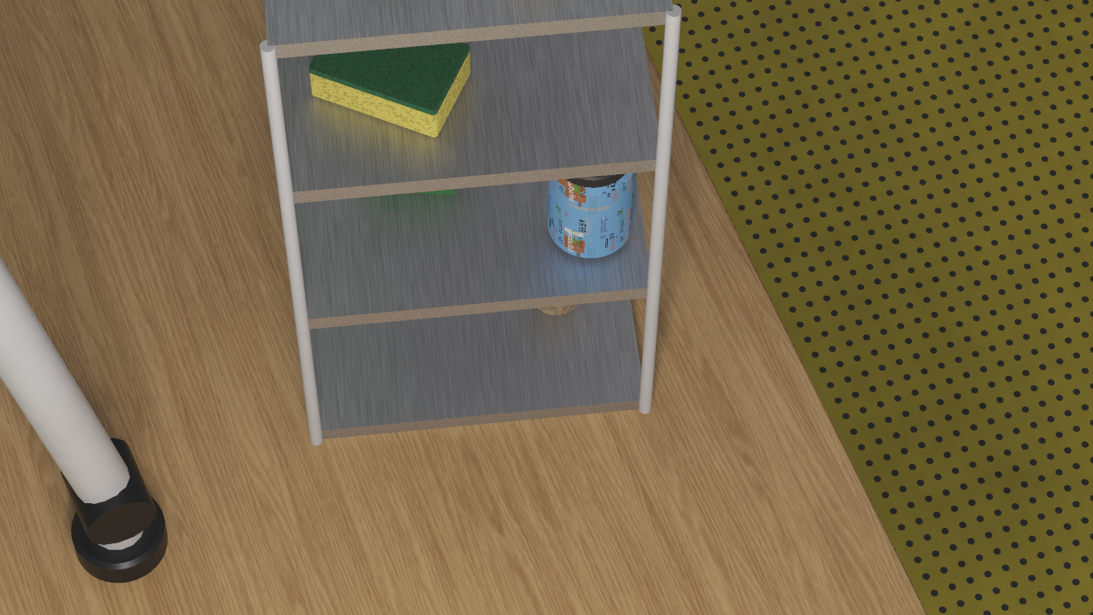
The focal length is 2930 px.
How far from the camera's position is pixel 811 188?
147.49 inches

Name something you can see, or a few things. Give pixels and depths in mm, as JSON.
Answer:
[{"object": "sponge", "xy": [395, 83], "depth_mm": 2366}]

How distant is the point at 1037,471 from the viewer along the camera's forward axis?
3535 mm

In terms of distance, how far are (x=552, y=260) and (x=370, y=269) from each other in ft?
0.520

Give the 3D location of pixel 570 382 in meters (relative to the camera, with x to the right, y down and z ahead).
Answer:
(0.023, 0.069, 2.722)

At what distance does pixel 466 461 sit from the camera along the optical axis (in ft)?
8.848

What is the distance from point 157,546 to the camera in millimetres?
2614

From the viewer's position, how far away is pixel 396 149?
2378 mm

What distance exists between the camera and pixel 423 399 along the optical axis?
2.712 m

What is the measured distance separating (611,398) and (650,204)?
23.0cm

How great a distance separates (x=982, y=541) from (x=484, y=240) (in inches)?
44.58

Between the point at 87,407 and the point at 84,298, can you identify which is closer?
the point at 87,407

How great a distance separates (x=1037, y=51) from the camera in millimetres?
3861

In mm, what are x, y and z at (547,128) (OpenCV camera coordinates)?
(1, -146, 2390)

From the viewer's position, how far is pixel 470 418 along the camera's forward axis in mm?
2707

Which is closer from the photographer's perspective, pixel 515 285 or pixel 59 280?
pixel 515 285

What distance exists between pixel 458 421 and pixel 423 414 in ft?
0.109

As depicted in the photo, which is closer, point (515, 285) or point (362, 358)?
point (515, 285)
